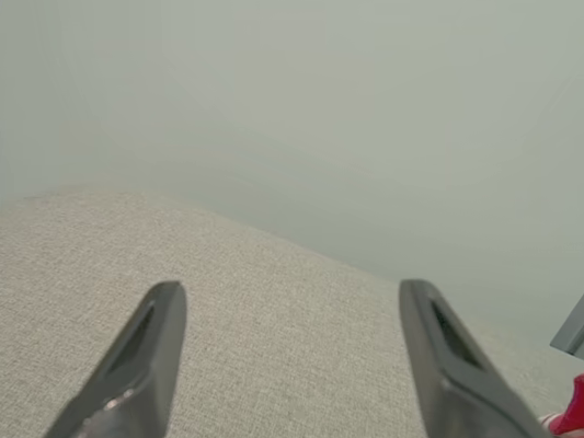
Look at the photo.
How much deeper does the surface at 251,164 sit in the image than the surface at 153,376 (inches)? 28.6 inches
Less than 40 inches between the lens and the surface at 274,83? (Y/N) Y
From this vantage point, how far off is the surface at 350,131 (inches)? 30.1 inches
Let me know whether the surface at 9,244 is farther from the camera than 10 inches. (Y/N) Y
